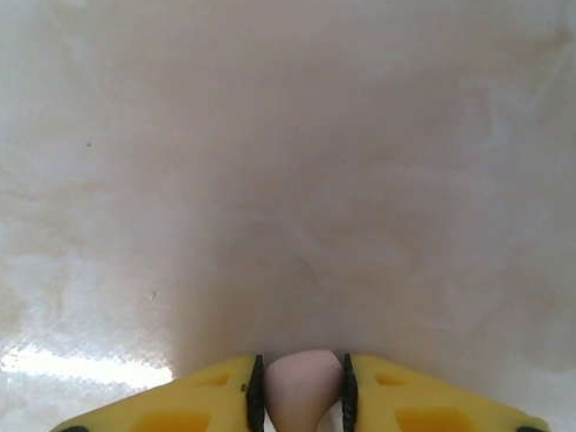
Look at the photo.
How far does the pale pink earbud located at <302, 394> lie from the point of view of this shot? Answer in a sentence.
Answer:
The depth of the pale pink earbud located at <302, 394> is 3.4 inches.
If I'm looking through this camera, how far away is the point at <406, 36>? Answer in a sentence.
Answer:
The distance from the camera to the point at <406, 36> is 3.1 inches.
Distance of the point at <159, 85> from the lens? Answer in a sentence.
Answer:
The distance between the camera and the point at <159, 85> comes out to 3.2 inches.
Work out how far the point at <172, 110> is from the pale pink earbud located at <302, 394>. Answer in a sentence.
Answer:
Taking depth into account, the point at <172, 110> and the pale pink earbud located at <302, 394> are 2.3 inches apart.
What's the range from the camera to the point at <312, 343>? Answer in a sentence.
Answer:
Along the camera's viewing axis, the point at <312, 343> is 3.6 inches out.
What's the spatial distance between the point at <123, 290> and the point at <563, 217>? Answer in a sentence.
Answer:
Going straight from the point at <123, 290> to the point at <563, 217> covers 3.4 inches.
How far into the scene is the point at <172, 110>, counting from the camera? Answer in a sentence.
Answer:
The range from the camera to the point at <172, 110> is 3.3 inches.
